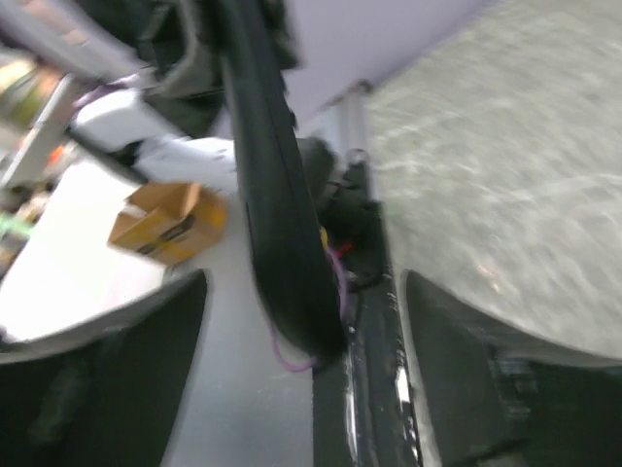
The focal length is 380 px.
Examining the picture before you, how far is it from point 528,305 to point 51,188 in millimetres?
2634

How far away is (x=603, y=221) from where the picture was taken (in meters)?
0.310

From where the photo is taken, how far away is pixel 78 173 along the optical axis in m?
2.119

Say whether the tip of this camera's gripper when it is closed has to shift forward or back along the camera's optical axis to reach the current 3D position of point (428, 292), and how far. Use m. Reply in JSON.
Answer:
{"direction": "back", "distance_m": 0.035}

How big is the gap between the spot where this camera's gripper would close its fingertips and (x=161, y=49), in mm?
123

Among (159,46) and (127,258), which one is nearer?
(159,46)

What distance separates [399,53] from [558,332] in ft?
1.649

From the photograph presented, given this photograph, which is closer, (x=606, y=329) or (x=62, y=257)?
(x=606, y=329)

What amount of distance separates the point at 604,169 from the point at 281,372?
0.403 metres

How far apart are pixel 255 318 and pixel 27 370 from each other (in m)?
0.522

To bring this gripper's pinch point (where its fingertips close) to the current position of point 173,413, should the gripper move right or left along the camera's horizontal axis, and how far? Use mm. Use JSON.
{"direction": "left", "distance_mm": 36}

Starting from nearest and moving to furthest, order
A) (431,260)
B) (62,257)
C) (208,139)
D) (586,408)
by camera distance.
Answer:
(586,408)
(431,260)
(208,139)
(62,257)

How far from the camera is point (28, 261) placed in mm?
1834

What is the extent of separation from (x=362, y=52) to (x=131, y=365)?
0.644 meters

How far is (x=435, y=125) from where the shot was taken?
19.56 inches

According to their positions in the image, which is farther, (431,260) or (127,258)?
(127,258)

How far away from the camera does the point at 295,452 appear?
40.8 cm

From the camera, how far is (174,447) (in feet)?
0.360

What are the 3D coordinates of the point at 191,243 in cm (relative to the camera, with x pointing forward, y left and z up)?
(75.9, 25.1, -2.5)

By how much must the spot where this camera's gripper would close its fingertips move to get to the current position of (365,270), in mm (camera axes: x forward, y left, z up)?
(303, -62, -28)

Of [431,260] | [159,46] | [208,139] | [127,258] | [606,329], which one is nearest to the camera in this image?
[159,46]

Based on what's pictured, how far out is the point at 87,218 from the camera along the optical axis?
1.596 meters

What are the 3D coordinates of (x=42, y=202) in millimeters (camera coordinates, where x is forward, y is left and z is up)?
(2183, 1592, 164)

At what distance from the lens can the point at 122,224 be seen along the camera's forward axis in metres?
0.822

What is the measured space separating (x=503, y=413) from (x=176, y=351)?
0.087m

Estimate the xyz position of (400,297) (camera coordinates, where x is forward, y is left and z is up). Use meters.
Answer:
(0.412, -0.089, -0.071)

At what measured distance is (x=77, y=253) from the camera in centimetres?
145.4
